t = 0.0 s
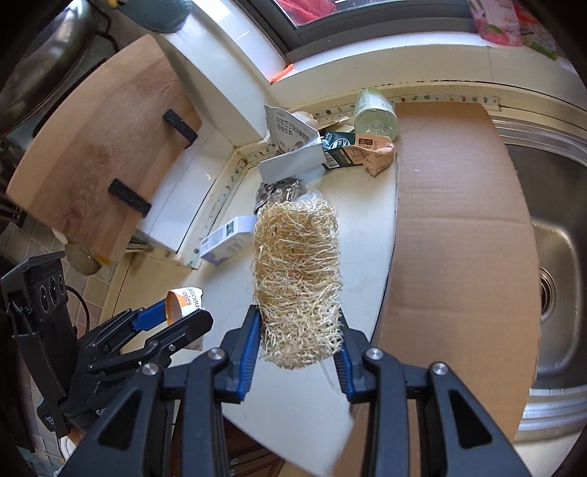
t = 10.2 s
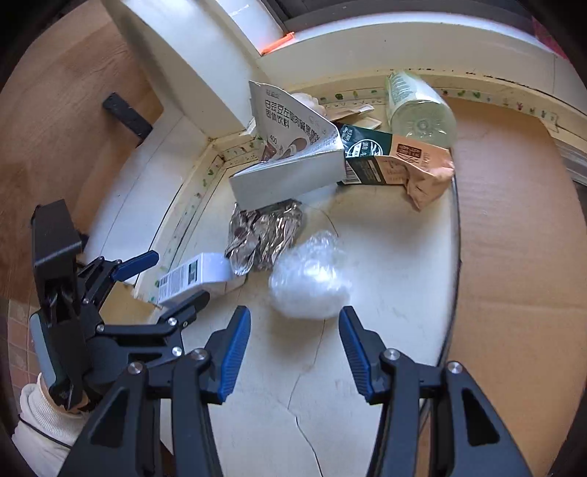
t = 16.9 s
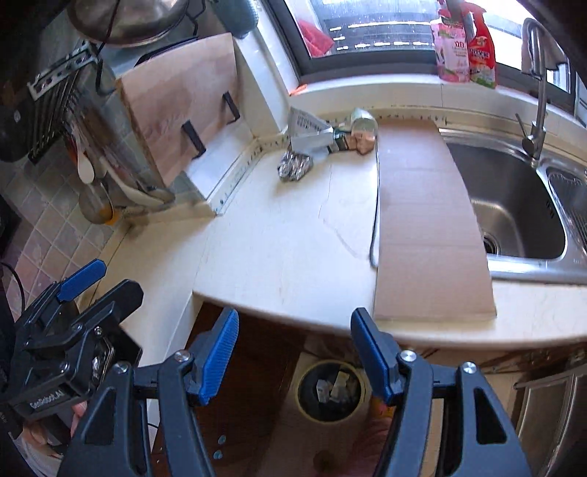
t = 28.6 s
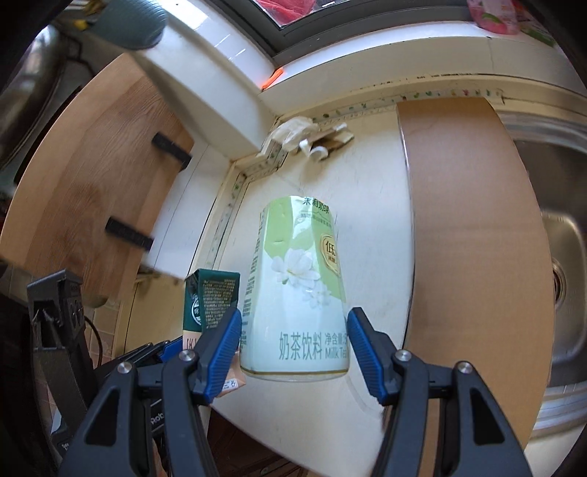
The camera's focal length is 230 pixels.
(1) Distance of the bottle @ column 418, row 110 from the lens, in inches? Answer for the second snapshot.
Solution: It's 5.5in away.
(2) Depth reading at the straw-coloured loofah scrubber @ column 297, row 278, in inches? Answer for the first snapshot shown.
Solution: Depth: 4.0in.
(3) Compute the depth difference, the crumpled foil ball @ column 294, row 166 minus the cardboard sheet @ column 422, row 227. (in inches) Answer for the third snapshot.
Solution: The crumpled foil ball @ column 294, row 166 sits 6.3in further back.
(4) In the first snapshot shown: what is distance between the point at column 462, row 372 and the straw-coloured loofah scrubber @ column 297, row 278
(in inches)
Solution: ~6.6in
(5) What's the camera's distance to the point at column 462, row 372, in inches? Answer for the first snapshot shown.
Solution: 5.0in or so.
